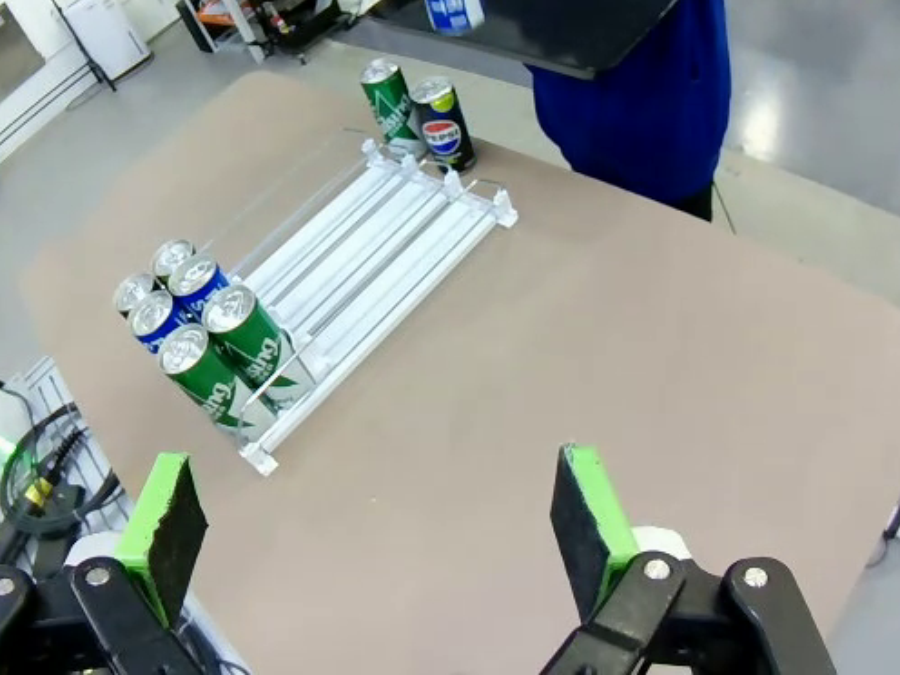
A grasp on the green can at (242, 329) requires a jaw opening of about 5 cm.
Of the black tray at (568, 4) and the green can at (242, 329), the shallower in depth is the green can.
